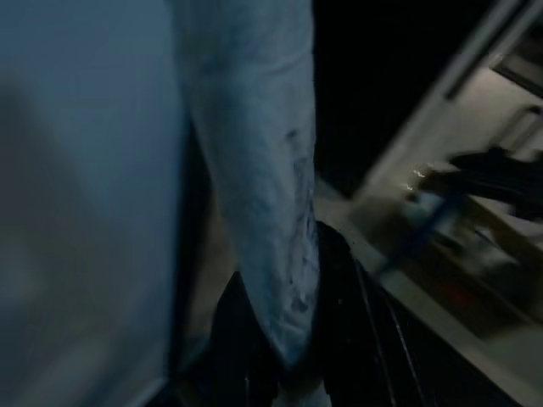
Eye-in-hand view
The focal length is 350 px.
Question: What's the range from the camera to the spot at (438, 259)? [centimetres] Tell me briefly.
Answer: Depth: 90.3 centimeters.

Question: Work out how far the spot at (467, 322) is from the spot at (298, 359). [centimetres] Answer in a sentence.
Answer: They're about 106.3 centimeters apart.

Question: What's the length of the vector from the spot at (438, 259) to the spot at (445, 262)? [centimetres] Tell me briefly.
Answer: Roughly 1.8 centimeters.

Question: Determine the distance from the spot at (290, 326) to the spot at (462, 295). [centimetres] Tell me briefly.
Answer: Approximately 100.8 centimeters.

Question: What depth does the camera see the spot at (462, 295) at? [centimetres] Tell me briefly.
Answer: Depth: 91.4 centimeters.

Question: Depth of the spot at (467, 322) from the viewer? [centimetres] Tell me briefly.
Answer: Somewhere near 94.4 centimeters.

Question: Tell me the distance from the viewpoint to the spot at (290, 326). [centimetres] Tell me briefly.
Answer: Close to 6.6 centimeters.

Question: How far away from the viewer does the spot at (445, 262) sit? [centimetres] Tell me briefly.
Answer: 89.6 centimeters or so.

